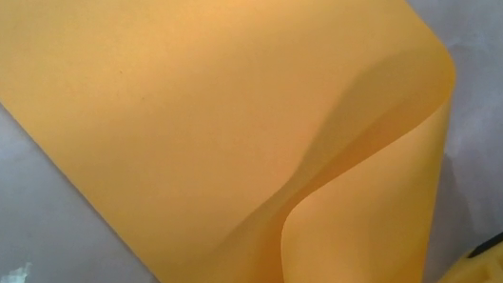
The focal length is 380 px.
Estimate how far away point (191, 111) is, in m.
0.09
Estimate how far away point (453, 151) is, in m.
0.12
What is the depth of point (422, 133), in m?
0.12
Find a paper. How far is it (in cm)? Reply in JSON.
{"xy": [242, 107], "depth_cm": 9.3}
